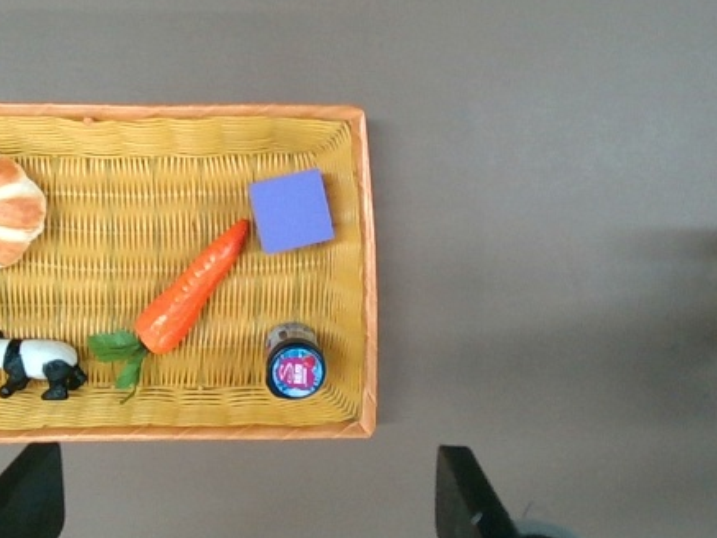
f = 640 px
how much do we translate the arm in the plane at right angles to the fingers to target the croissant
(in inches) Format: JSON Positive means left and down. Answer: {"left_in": 8.8, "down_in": -2.6}
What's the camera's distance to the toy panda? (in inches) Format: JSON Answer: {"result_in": 21.8}
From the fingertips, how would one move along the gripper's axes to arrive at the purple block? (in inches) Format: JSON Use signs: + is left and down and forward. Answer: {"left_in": -0.5, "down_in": -2.0, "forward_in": 14.6}
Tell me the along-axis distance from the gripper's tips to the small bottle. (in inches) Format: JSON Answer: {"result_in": 13.6}
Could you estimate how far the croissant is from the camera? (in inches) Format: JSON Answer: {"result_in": 20.8}
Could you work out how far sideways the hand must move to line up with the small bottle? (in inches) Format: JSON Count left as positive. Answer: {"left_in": -0.6}
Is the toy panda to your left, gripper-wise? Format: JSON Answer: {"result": true}
